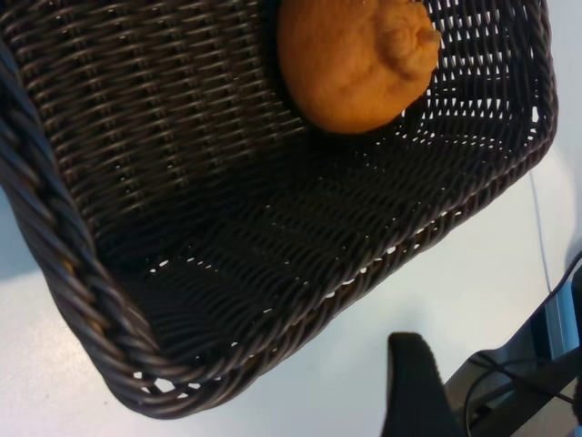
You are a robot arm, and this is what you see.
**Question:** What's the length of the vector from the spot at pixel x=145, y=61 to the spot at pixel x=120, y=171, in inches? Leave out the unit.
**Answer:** 1.7

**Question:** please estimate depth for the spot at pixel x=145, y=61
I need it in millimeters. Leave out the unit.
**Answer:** 183

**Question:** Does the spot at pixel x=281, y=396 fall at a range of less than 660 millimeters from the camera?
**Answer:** Yes.

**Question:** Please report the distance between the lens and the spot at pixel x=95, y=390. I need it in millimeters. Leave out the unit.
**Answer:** 209

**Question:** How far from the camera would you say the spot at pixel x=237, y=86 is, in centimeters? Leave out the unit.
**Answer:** 21.0

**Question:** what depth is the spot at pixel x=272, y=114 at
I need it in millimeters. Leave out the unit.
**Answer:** 225

